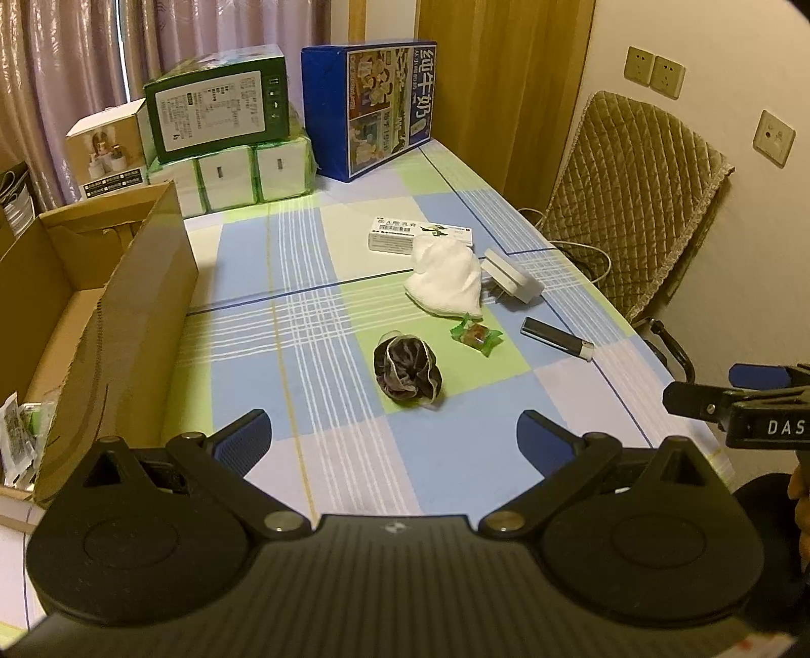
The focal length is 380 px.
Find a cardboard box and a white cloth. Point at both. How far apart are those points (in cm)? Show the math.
Cardboard box: at (96, 282), depth: about 38.3 cm
White cloth: at (445, 279), depth: about 39.0 cm
Offset in the image plane: about 44.8 cm
Depth offset = 39.0 - 38.3 = 0.7 cm
Distance = sqrt(offset in the image plane^2 + depth offset^2) = sqrt(44.8^2 + 0.7^2) = 44.8 cm
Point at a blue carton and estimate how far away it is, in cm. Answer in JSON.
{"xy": [367, 94], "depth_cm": 52.2}
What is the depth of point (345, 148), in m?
0.554
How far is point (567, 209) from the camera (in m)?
0.931
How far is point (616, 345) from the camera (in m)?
0.376
